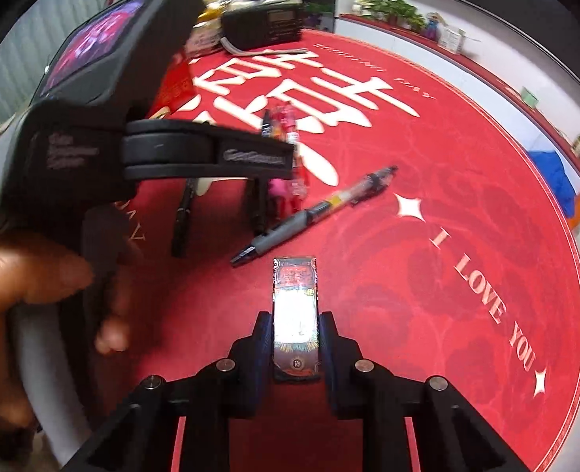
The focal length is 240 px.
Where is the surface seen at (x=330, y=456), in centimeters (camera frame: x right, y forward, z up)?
(2.1, 8.8, -11.6)

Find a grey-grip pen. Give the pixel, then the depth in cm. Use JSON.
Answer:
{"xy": [313, 214], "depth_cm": 15.1}

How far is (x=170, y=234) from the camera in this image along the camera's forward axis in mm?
156

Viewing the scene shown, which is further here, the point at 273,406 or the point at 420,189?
the point at 420,189

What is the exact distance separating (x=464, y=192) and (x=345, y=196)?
11.9 centimetres

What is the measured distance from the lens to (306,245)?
150 mm

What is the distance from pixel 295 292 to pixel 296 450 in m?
0.088

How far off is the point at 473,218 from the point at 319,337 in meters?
0.163

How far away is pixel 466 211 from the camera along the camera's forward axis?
0.165 meters

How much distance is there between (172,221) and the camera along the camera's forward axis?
16.1cm

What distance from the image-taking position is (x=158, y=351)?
11.7 centimetres

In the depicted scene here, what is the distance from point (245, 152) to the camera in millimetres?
94

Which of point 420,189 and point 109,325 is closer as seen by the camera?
point 109,325

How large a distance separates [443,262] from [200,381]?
0.159 meters

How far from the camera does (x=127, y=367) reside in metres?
0.111

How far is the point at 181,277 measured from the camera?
0.140 m

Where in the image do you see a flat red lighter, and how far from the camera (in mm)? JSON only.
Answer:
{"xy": [295, 302], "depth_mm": 117}

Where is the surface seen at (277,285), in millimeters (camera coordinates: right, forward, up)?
(-7, 123, -25)

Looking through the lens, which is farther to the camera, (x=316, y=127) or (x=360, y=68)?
(x=360, y=68)
